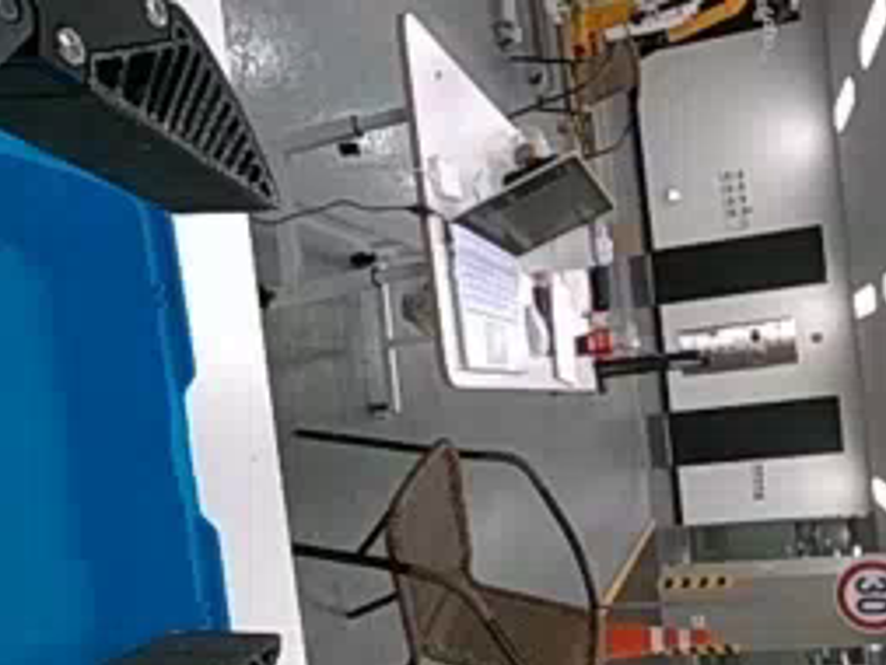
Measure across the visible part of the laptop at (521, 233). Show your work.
Physical size ≈ 33.7 cm
Edge pixels: (462, 343), (563, 158)
Size in pixels = √((563 - 462)² + (343 - 158)²) = 211 px
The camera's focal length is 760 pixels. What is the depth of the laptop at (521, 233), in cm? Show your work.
Distance = focal length × physical size / size in pixels = 760 × 33.7 / 211 = 121.4 cm
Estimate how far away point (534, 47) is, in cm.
498.0
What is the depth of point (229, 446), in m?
0.575
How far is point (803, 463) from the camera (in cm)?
950.3
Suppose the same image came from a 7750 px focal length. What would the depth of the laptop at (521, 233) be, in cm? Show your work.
Distance = focal length × physical size / size in pixels = 7750 × 33.7 / 211 = 1237.8 cm
